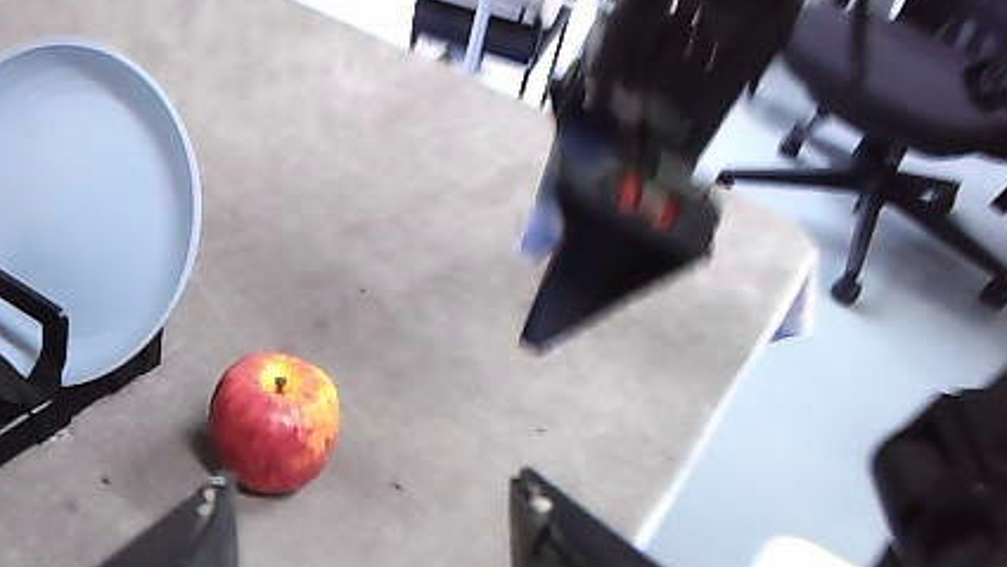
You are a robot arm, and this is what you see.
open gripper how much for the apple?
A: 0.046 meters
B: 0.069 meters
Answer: B
